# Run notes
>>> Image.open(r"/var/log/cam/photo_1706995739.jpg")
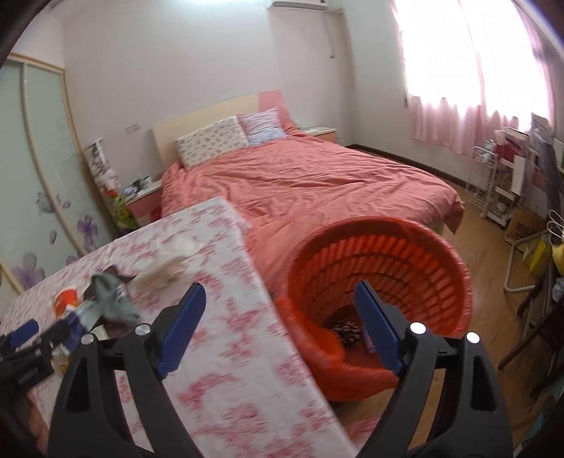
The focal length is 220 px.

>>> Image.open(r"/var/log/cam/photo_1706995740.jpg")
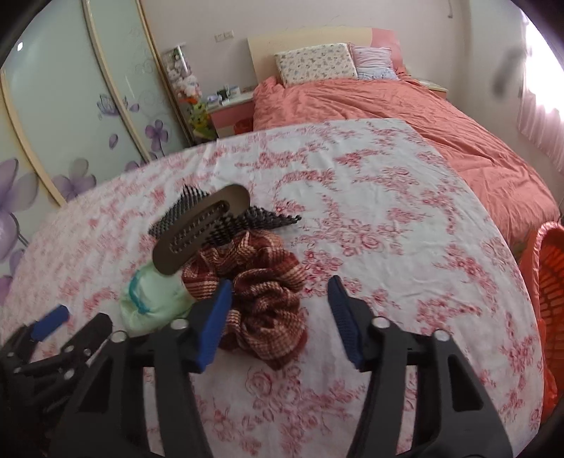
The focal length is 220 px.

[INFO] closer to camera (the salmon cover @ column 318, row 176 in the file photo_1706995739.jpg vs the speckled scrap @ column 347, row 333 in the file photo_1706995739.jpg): speckled scrap
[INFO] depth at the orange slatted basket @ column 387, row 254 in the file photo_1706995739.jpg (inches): 14.7
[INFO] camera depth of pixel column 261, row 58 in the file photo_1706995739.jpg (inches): 75.0
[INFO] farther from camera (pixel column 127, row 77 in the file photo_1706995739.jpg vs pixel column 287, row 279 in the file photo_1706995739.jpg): pixel column 127, row 77 in the file photo_1706995739.jpg
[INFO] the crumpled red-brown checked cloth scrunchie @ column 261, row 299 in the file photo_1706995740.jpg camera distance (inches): 4.7
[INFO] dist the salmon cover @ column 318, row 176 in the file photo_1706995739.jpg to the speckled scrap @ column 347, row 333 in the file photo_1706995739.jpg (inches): 36.5
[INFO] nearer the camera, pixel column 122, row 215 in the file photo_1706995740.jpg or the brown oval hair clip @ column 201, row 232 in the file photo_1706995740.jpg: brown oval hair clip @ column 201, row 232 in the file photo_1706995740.jpg
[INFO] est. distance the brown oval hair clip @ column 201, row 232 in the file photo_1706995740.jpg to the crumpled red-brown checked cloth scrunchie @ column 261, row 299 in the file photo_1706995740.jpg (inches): 3.1
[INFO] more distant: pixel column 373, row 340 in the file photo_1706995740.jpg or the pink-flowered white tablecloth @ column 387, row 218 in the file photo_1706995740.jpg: pink-flowered white tablecloth @ column 387, row 218 in the file photo_1706995740.jpg
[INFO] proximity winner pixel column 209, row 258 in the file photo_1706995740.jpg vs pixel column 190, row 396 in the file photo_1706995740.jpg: pixel column 190, row 396 in the file photo_1706995740.jpg
